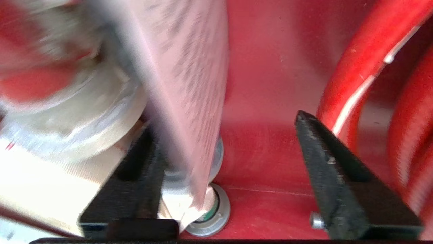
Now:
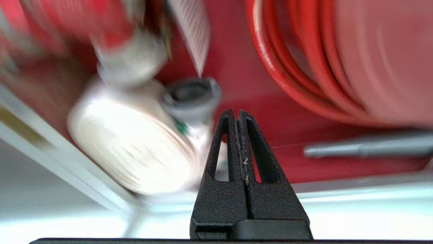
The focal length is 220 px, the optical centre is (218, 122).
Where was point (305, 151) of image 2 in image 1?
[315, 223]
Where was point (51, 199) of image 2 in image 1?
out of view
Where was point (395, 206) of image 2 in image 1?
out of view
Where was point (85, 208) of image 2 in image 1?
out of view
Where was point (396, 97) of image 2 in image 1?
out of view
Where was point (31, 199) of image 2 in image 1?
out of view
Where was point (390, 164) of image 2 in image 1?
out of view
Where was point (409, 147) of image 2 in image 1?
out of view
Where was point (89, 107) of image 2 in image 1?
out of view
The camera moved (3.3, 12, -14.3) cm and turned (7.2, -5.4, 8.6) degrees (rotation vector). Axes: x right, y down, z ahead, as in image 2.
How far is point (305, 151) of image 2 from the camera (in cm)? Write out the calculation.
In image 1: (315, 223)
Lens distortion: small
Corrected for the turn = (315, 223) rotated by (-7.2, 5.4, -8.6) degrees = (367, 246)
Parallax in y = 246 - 151 = 95 px
Pixels from centre = 246 - 122 = 124 px
Depth = (focal length * move down - pixels from centre * move ahead) / parallax = (220 * 12 - 124 * (-14.3)) / 95 = (2640 - (-1773.2)) / 95 = 4413.2 / 95 = 46.5 cm
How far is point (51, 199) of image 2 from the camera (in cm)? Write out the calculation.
In image 1: out of view, so can't triangulate
Depth by eye ≈ 51.9 cm
